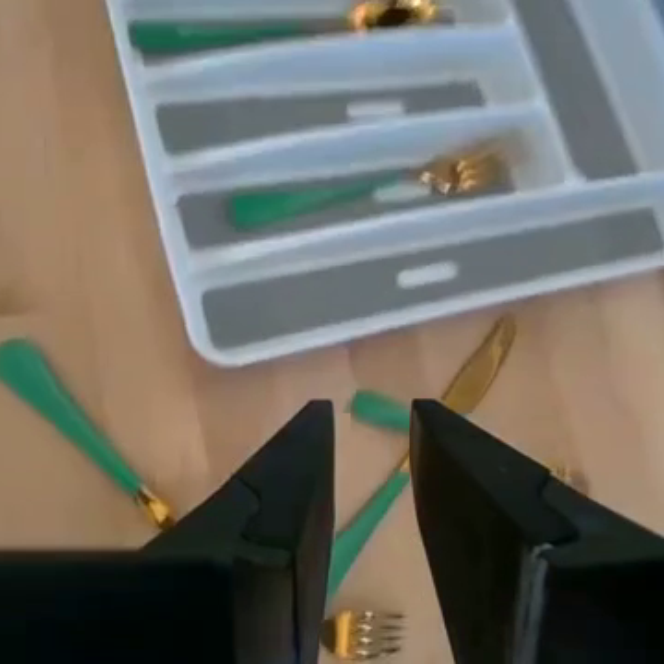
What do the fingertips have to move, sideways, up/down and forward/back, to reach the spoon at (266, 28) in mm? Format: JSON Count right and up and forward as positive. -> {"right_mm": -46, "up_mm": 104, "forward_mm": 339}
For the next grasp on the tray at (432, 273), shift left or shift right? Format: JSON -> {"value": "right"}
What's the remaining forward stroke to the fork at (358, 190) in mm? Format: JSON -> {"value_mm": 291}
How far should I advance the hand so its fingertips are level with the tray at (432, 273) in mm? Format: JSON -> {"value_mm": 276}
